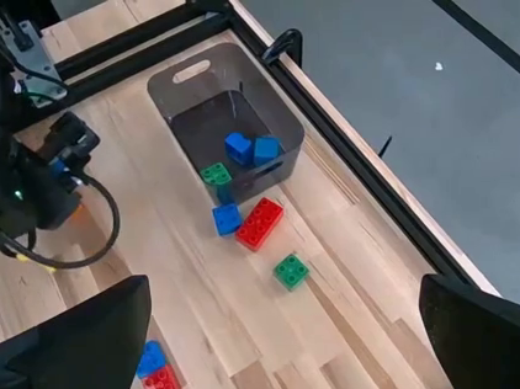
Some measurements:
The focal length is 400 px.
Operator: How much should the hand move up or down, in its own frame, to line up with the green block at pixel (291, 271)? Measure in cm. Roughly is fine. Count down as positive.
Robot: +17
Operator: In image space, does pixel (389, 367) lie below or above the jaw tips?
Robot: below
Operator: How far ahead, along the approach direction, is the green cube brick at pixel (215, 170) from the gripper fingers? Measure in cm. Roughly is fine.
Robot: 42
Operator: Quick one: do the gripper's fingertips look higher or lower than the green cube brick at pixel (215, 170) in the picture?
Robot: lower
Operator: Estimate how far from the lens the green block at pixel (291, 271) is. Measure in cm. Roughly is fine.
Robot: 48
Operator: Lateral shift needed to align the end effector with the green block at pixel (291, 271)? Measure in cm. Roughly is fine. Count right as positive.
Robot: +4
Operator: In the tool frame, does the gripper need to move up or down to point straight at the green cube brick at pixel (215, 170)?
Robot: down
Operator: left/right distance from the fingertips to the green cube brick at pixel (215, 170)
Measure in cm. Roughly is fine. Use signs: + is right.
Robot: -6
